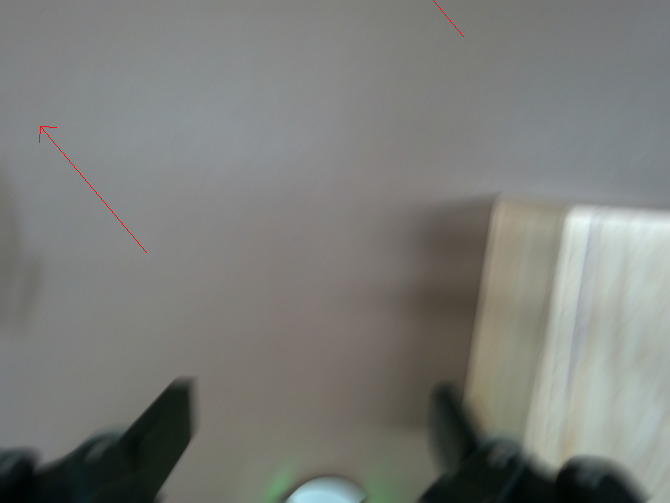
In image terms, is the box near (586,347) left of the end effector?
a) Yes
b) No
b
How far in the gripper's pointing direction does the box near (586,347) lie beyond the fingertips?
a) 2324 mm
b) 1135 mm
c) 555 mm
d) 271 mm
d
